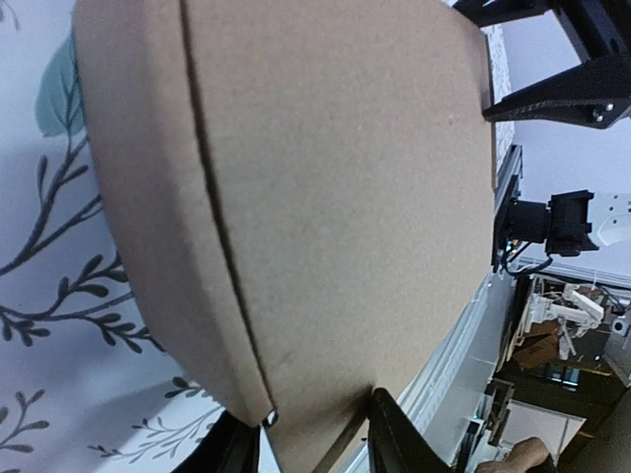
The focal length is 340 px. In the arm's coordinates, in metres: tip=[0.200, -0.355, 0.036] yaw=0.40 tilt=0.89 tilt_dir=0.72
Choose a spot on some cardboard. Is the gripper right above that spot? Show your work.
Cardboard: at (292, 152)
Spot straight below the gripper: (313, 405)
Offset right in the picture: about -0.023 m
Offset up in the picture: about 0.072 m
Picture right, in the arm's axes = (cos(yaw), sin(yaw)) = (cos(0.40), sin(0.40)) = (0.921, 0.389)
Picture up, in the arm's axes = (-sin(yaw), cos(yaw)) = (-0.389, 0.921)
Move = offset right * picture right + offset up * picture up = -0.023 * (0.921, 0.389) + 0.072 * (-0.389, 0.921) = (-0.049, 0.057) m
Goal = tip + move = (0.200, -0.355) + (-0.049, 0.057) = (0.151, -0.298) m
Length of the move = sqrt((-0.049)^2 + 0.057^2) = 0.075 m
Lined up (within 0.02 m)? 0.075 >= 0.02, so no
